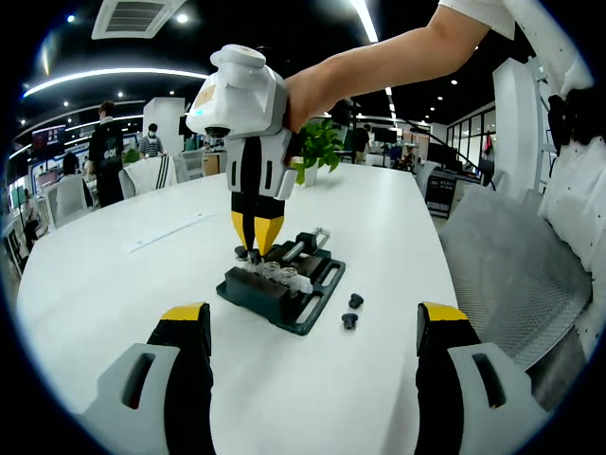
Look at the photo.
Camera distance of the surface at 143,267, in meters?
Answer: 0.265
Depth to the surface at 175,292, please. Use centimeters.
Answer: 22.9
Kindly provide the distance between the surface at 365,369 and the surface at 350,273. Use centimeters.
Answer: 16.4
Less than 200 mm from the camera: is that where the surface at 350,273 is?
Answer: No.
